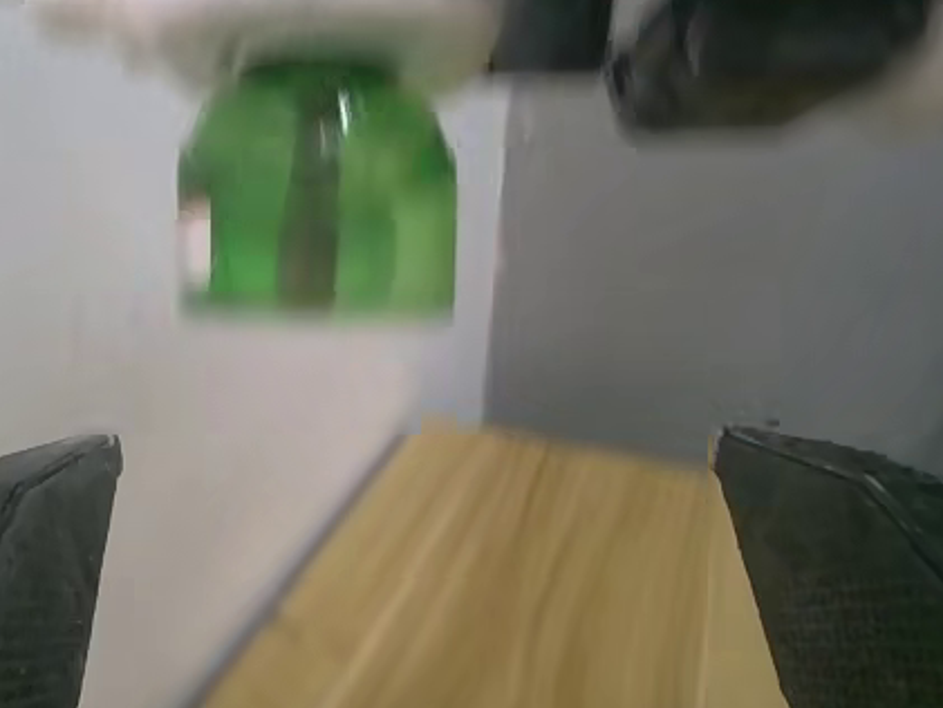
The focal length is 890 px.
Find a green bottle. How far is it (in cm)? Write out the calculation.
Position in the image: (316, 169)
Endpoints: (318, 66), (318, 314)
Apparent size = 314 - 66 = 248 px
Actual size ≈ 2.9 cm
Depth = focal length * actual size / apparent size = 890 * 2.9 / 248 = 10.4 cm
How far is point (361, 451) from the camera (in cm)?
49.2
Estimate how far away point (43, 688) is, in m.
0.076
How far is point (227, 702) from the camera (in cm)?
36.8
